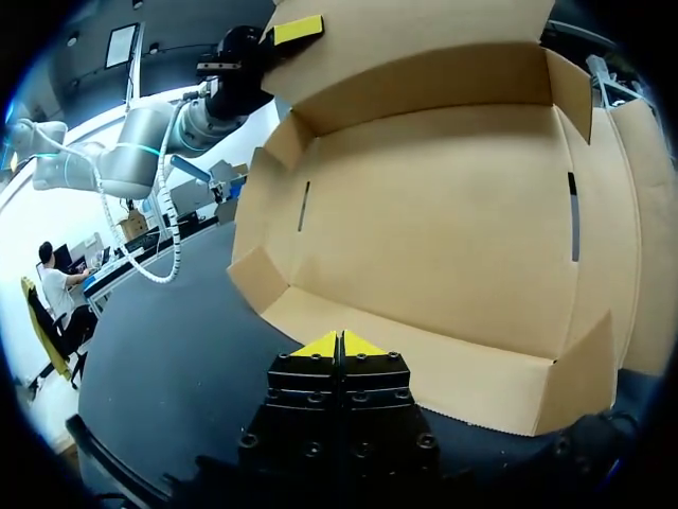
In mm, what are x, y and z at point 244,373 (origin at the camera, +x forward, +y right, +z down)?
(106, -56, 68)

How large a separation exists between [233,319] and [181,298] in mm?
114

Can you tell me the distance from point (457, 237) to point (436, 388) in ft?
0.252

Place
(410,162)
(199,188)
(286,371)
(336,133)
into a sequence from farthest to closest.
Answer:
1. (199,188)
2. (336,133)
3. (410,162)
4. (286,371)

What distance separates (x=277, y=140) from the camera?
175 mm

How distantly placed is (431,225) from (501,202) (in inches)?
1.70

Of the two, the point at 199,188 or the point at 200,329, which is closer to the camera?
the point at 200,329

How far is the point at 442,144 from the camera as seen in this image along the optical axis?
11.6cm

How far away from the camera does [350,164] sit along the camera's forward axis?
0.166 m

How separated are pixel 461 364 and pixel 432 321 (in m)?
0.031

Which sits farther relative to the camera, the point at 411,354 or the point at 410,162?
the point at 410,162

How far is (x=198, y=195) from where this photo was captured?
2.443m

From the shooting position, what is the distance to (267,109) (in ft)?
10.125

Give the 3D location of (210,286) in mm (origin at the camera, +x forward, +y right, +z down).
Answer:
(223, -151, 37)

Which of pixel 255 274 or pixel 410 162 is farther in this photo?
pixel 255 274

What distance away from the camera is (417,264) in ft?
0.402

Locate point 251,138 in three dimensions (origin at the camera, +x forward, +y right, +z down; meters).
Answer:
(3.053, -1.454, -1.881)

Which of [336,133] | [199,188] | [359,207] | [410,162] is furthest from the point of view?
[199,188]

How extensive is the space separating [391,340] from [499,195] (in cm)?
9.8

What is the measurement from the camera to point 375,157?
0.151 m

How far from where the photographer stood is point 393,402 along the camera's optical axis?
0.064m

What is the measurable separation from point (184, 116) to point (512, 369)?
0.413 metres

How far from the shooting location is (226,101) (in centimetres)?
17.7
